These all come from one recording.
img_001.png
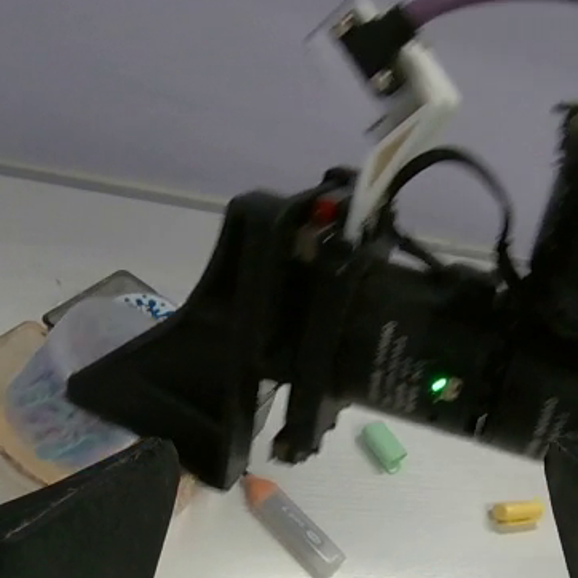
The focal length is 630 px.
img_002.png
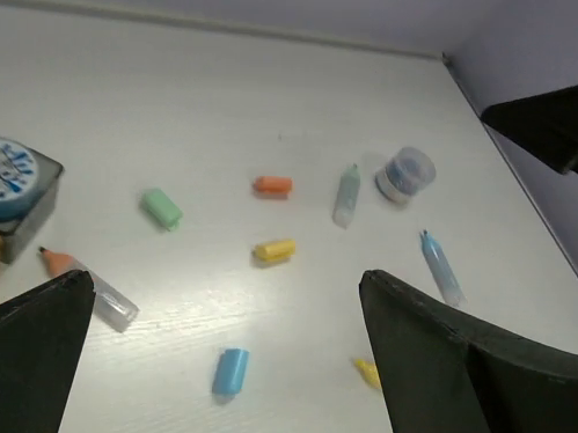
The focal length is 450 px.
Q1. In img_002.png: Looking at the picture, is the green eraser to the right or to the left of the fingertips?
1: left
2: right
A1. 1

